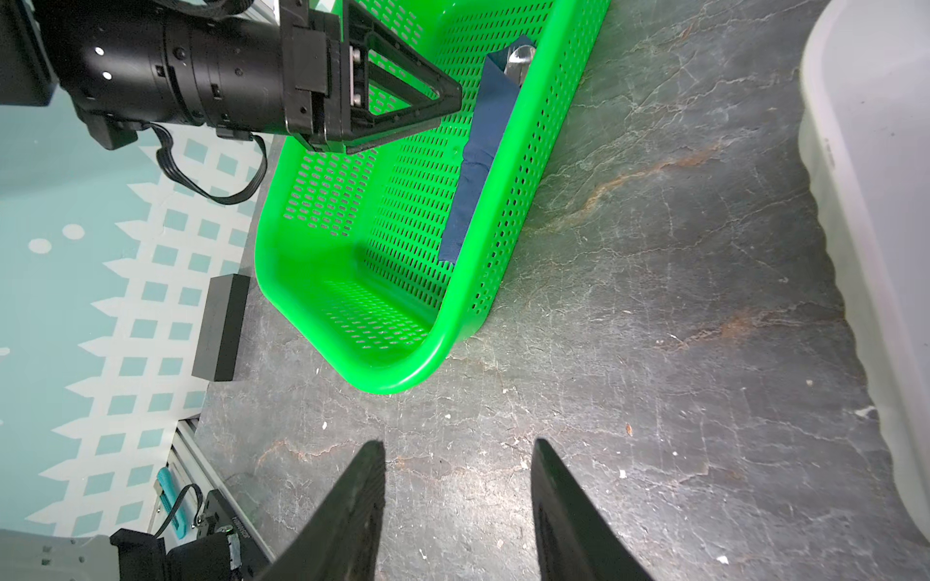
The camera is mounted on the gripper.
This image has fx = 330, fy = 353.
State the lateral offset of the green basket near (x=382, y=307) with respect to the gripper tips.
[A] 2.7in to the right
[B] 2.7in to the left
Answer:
[B]
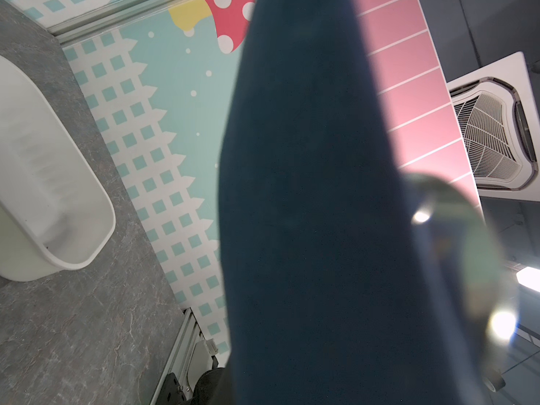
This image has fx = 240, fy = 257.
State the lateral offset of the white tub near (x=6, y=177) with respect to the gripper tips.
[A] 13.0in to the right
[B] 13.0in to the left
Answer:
[B]
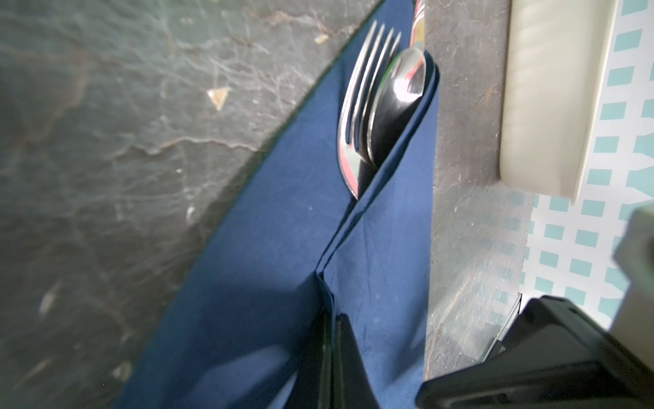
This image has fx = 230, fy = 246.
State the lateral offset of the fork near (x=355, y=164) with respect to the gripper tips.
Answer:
0.4in to the right
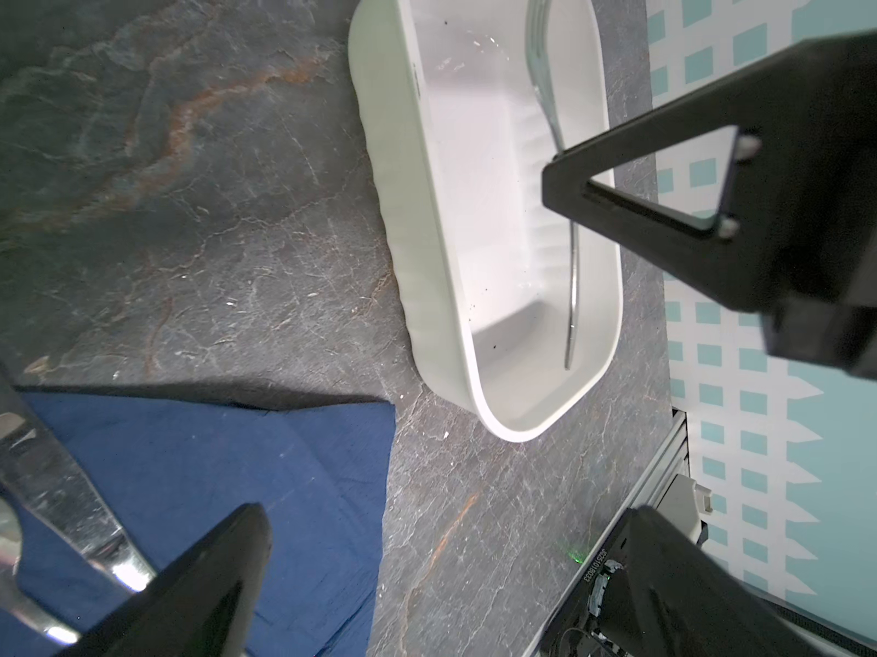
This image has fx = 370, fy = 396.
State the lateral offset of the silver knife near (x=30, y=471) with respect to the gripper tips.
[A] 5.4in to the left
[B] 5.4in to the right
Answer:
[A]
